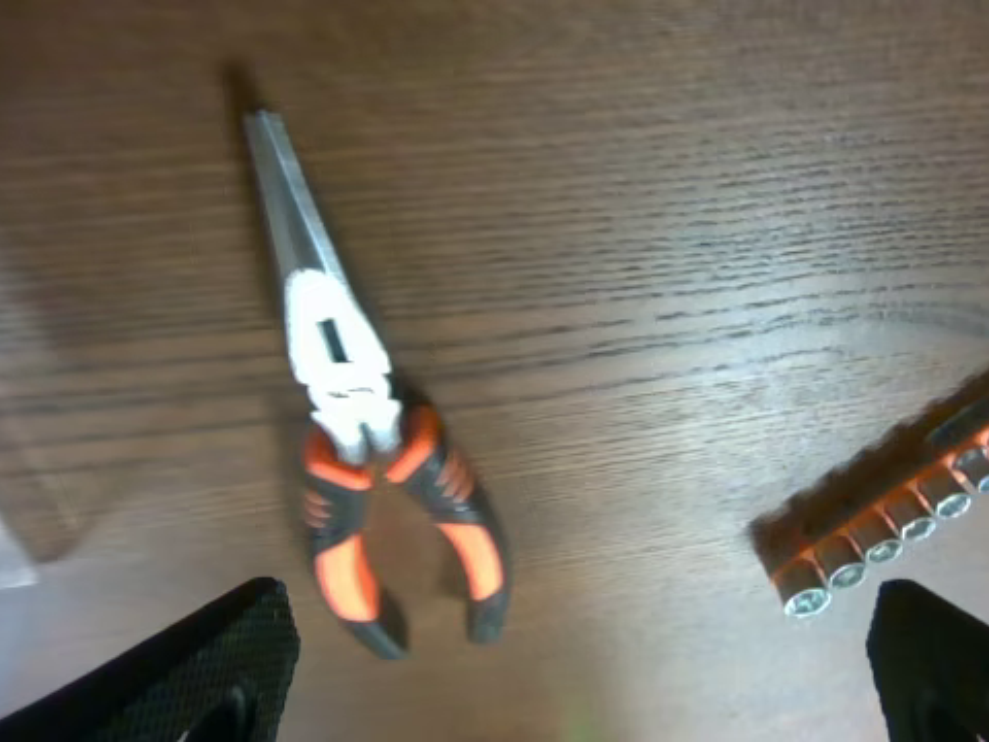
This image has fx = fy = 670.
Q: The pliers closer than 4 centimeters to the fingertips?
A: No.
